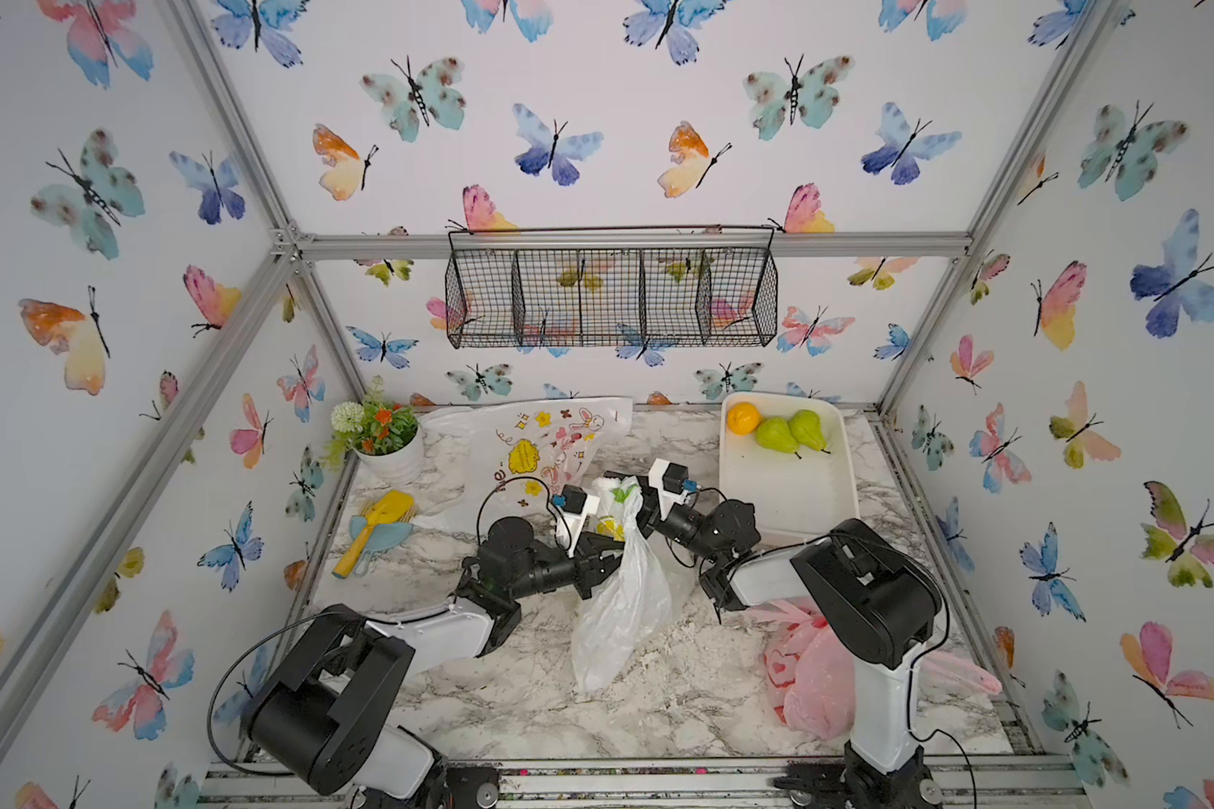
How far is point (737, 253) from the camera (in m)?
0.943
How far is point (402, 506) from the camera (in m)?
1.057
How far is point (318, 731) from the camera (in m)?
0.438
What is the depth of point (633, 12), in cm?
72.7
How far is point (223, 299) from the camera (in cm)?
82.9
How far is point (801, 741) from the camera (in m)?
0.802
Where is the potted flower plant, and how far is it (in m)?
(385, 438), 1.011 m
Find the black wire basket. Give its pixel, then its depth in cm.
(519, 287), 99.3 cm
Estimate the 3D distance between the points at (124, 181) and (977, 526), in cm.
141.0
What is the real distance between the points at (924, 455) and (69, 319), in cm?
137.5
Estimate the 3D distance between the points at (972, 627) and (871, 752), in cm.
45.5
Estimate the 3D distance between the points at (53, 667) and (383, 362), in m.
0.779
